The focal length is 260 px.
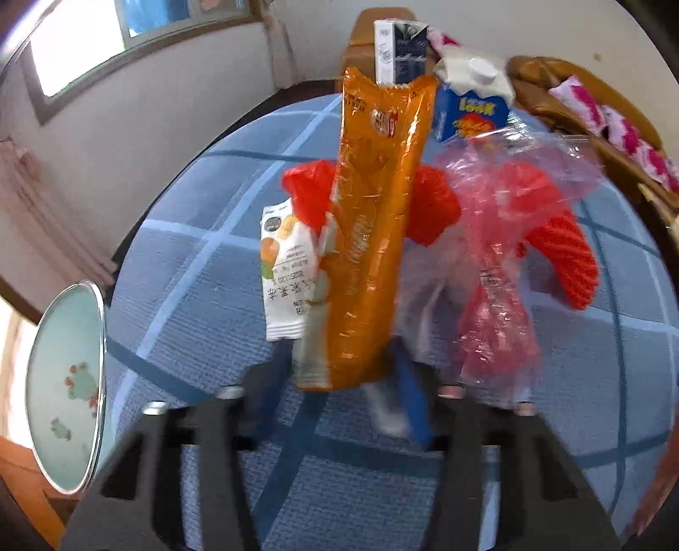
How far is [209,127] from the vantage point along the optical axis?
4.310 feet

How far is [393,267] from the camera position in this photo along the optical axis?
0.311 ft

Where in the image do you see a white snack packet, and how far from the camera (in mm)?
(287, 271), 137 mm

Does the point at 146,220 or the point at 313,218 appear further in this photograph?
the point at 146,220

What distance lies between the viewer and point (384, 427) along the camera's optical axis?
0.343 ft

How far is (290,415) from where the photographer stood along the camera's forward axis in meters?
0.108

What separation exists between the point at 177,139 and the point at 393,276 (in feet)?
5.152

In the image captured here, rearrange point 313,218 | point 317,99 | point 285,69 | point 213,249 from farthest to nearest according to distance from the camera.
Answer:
point 285,69, point 317,99, point 213,249, point 313,218

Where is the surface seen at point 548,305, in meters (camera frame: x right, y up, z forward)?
(0.134, -0.017, 0.129)

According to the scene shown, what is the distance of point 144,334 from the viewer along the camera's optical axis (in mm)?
127

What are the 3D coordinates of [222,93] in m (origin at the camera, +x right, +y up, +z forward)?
(-0.782, 1.235, 1.288)

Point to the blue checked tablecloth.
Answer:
(191,237)

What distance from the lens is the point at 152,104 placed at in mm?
836

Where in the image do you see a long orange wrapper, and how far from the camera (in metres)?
(374, 221), 0.095 metres

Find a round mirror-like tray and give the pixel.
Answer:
[64, 382]

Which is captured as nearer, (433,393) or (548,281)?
(433,393)

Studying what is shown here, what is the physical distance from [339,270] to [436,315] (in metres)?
0.067

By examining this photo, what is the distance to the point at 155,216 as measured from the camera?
188 millimetres

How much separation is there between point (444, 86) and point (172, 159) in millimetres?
1468

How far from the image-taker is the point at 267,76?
5.399 ft

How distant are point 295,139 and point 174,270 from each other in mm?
178

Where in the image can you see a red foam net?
(565, 259)
